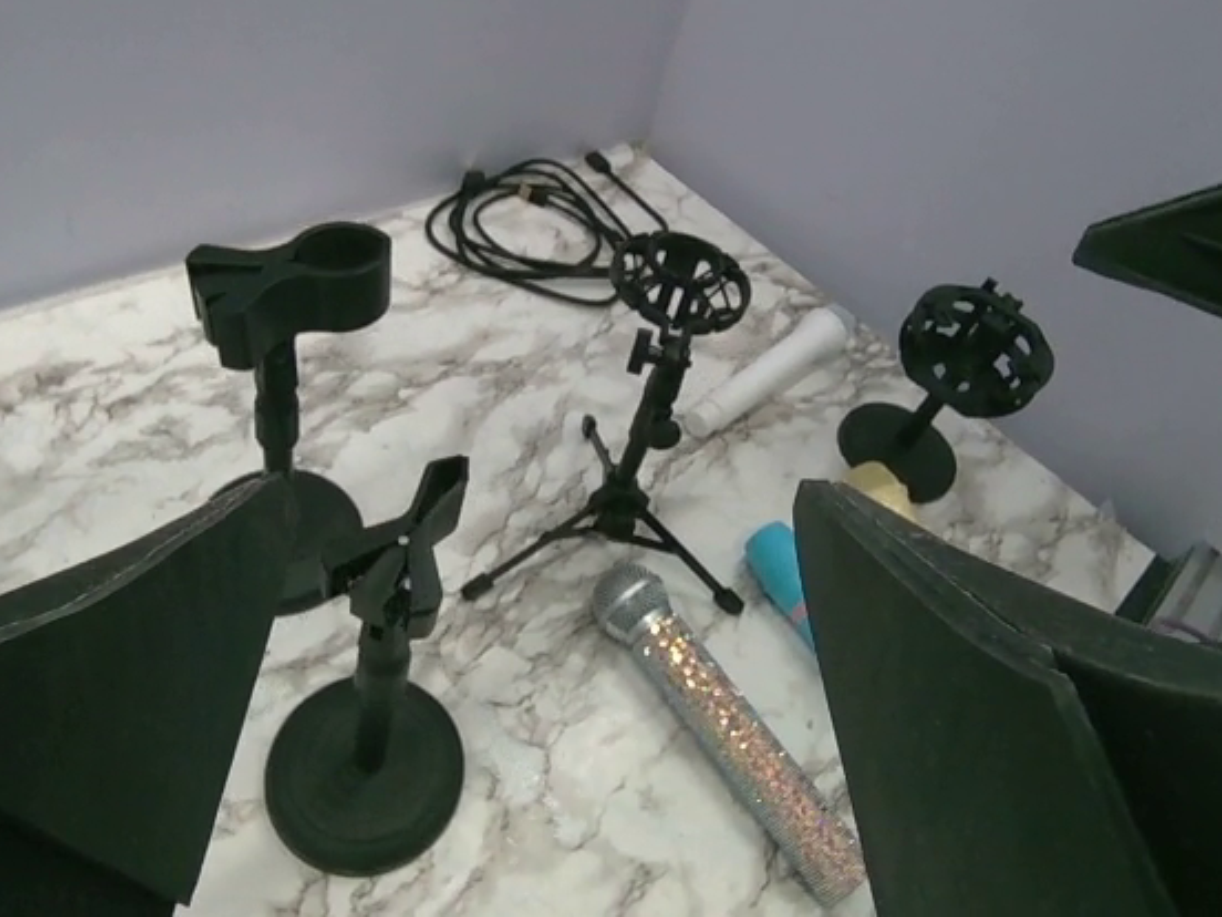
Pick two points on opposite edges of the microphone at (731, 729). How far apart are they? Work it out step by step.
Real size ≈ 4.1 cm
Opposite edges: (704, 752), (756, 711)
Apparent size = √((756 − 704)² + (752 − 711)²) = 66 px
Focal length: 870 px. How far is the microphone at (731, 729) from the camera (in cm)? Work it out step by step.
Distance from the camera = focal length × real size ÷ apparent size = 870 × 4.1 ÷ 66 = 54.0 cm
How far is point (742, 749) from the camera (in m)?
0.522
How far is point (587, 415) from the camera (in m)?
0.717
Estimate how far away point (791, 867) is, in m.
0.515
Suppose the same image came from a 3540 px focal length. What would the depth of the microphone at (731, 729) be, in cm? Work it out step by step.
Distance from the camera = focal length × real size ÷ apparent size = 3540 × 4.1 ÷ 66 = 219.9 cm
